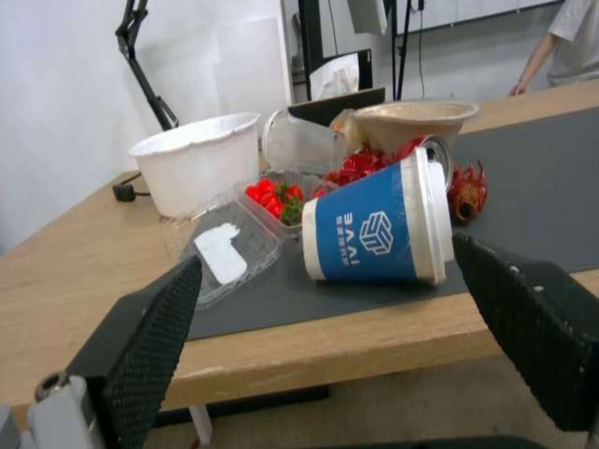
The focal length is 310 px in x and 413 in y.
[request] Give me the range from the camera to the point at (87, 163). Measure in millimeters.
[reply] Approximately 819mm.
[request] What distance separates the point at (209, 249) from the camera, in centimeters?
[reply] Approximately 37.0cm.
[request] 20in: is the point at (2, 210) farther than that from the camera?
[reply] Yes.
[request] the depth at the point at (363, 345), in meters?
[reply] Approximately 0.221m.
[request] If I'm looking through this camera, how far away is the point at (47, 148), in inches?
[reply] Approximately 31.6in.
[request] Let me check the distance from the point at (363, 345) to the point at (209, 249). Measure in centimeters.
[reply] Approximately 22.0cm.
